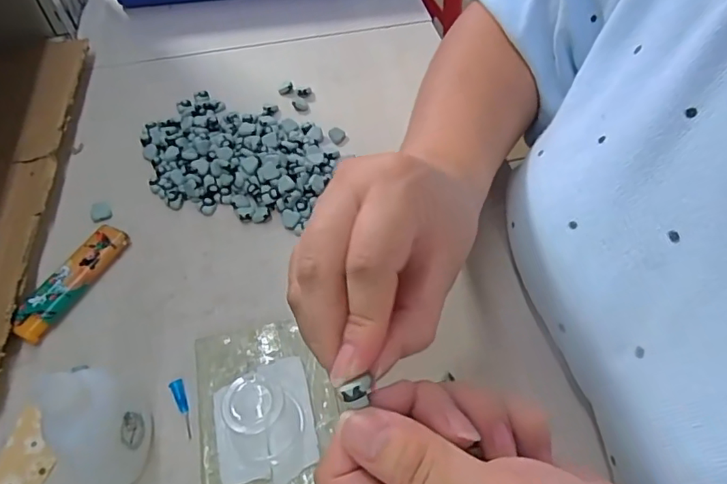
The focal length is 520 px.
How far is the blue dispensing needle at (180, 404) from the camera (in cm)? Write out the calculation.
Opposite edges: (169, 382), (191, 437)
Actual span parallel to the image plane ≈ 3.1 cm
Apparent span = √((191 − 169)² + (437 − 382)²) = 59 px
Depth = focal length × actual span ÷ apparent span = 520 × 3.1 ÷ 59 = 27.3 cm
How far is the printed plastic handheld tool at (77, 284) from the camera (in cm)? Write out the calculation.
Opposite edges: (121, 230), (16, 338)
Actual span parallel to the image plane ≈ 9.0 cm
Apparent span = √((121 − 16)² + (338 − 230)²) = 151 px
Depth = focal length × actual span ÷ apparent span = 520 × 9.0 ÷ 151 = 31.0 cm
